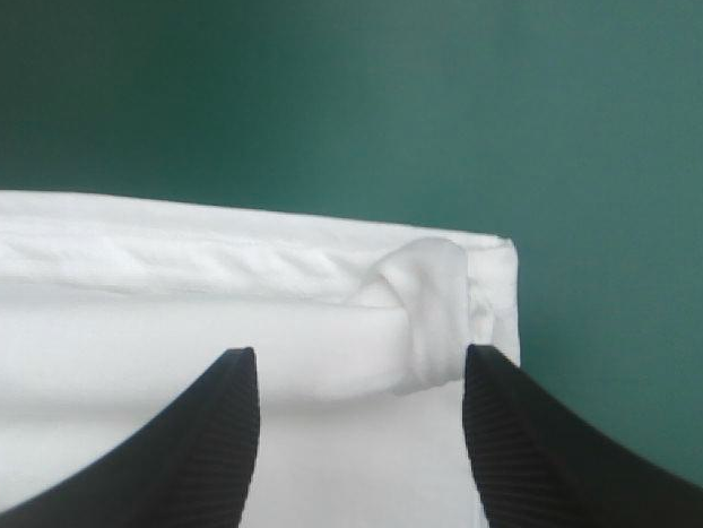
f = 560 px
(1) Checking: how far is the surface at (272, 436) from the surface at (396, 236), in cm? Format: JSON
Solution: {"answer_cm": 8.3}
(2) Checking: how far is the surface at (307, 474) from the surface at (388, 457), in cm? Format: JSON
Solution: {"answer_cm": 2.9}
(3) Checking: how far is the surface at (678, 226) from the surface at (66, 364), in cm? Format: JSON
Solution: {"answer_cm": 21.2}
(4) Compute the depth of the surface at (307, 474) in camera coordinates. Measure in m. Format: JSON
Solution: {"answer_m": 0.200}
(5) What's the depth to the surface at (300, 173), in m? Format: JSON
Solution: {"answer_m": 0.204}
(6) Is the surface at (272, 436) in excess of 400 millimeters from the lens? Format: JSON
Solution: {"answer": false}
